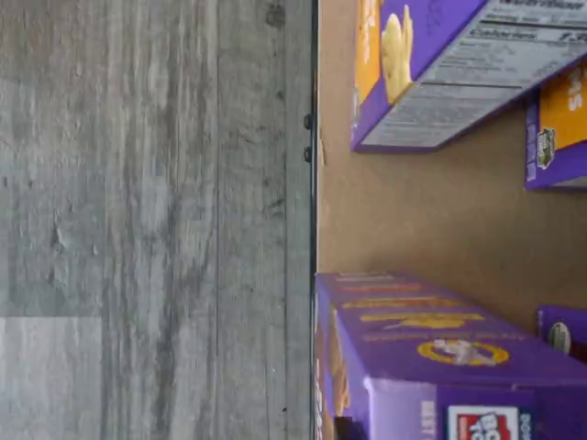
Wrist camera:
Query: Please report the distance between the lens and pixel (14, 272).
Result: Roughly 36.9 cm.
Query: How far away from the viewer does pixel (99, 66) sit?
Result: Roughly 38.0 cm.
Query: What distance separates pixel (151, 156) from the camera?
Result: Roughly 38.0 cm.
